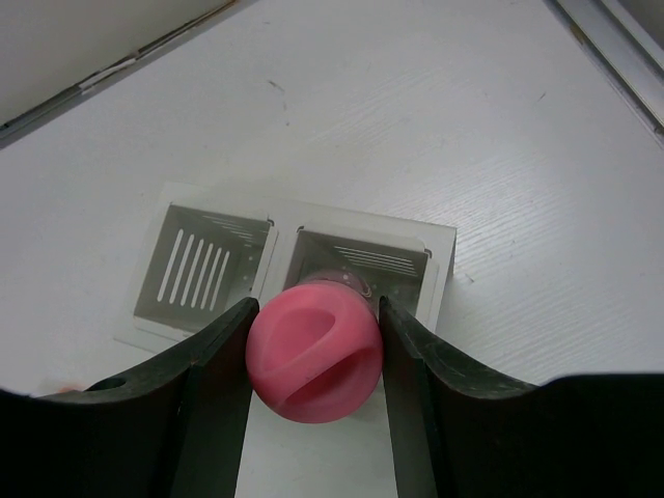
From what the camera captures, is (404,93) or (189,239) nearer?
(189,239)

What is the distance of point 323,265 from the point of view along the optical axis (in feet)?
0.85

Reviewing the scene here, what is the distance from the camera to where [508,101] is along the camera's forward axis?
1.167 ft

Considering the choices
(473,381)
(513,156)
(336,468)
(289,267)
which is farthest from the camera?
(513,156)

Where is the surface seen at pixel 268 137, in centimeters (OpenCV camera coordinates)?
(-6.6, -11.4, 40.9)

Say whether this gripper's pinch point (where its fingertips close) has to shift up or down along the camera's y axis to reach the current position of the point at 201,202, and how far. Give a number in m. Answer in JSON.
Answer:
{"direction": "up", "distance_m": 0.049}

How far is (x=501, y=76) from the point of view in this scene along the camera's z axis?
36.3 cm

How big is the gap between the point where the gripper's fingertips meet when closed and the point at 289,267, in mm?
81

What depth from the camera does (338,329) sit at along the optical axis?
0.405ft

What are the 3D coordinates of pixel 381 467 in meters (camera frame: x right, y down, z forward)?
(0.036, 0.162, 0.307)

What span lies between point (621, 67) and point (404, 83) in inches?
7.16

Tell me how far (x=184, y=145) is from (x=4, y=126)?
286 millimetres

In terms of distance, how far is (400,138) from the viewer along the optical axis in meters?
0.37

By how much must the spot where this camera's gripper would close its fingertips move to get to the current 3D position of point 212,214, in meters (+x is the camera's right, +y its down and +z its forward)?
(-0.070, -0.043, 0.105)

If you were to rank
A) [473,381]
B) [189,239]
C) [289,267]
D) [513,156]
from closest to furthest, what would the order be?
[473,381], [289,267], [189,239], [513,156]

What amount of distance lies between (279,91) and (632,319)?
368mm

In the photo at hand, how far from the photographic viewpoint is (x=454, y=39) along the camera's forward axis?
38.4 centimetres

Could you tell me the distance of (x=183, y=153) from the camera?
1.416 ft

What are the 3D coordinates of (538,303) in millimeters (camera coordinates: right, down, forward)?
(155, 39, 309)

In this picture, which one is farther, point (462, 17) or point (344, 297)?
point (462, 17)

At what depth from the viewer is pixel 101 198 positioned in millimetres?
445

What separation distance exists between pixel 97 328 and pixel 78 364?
3.8cm

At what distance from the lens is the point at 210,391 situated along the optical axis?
87mm

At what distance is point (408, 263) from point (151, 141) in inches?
13.59

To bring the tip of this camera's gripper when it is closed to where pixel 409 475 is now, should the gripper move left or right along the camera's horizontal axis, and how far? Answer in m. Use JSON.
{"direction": "right", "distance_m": 0.022}

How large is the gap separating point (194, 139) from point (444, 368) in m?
0.42

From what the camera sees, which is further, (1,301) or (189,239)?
(1,301)
